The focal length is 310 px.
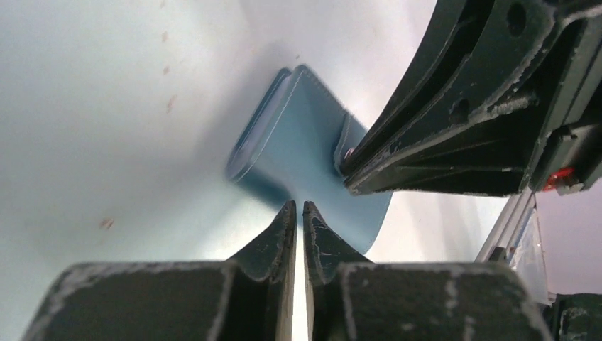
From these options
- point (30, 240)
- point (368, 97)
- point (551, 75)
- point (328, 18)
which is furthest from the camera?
point (368, 97)

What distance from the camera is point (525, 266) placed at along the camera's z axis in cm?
50.4

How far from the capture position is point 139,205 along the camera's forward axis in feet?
0.426

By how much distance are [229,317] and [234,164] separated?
0.127 m

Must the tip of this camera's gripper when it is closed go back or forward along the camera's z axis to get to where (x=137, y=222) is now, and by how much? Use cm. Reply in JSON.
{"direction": "back", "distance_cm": 2.0}

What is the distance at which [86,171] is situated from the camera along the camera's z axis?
118 millimetres

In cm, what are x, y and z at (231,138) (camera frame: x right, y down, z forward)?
(-3.7, -1.7, 15.9)

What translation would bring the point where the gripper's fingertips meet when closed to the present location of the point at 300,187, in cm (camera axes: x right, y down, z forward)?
(0.1, -1.0, 0.5)

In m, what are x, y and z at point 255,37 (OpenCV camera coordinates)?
(-0.026, -0.075, 0.170)

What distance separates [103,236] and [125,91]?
60 millimetres

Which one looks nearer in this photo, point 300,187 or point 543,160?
point 543,160

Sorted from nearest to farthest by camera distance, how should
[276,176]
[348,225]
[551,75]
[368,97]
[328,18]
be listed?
[551,75], [276,176], [348,225], [328,18], [368,97]

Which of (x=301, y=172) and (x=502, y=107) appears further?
(x=301, y=172)

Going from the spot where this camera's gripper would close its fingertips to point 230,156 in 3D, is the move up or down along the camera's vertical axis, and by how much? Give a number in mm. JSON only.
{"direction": "up", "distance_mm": 26}

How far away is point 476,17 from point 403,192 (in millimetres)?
187

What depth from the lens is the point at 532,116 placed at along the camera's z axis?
0.100m

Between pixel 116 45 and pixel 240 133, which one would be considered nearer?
pixel 116 45

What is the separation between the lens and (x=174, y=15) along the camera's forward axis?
140 millimetres

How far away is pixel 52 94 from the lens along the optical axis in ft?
0.364

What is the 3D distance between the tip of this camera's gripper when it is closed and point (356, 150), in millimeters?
42

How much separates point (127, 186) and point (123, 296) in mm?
110

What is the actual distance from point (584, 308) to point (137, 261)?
388 millimetres

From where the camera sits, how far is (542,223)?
57.4 centimetres

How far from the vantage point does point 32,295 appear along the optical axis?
0.107m

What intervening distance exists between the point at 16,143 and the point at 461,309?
0.455 feet

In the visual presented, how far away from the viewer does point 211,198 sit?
0.151m

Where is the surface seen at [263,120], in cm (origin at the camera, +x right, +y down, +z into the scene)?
(-2.0, -2.6, 15.7)
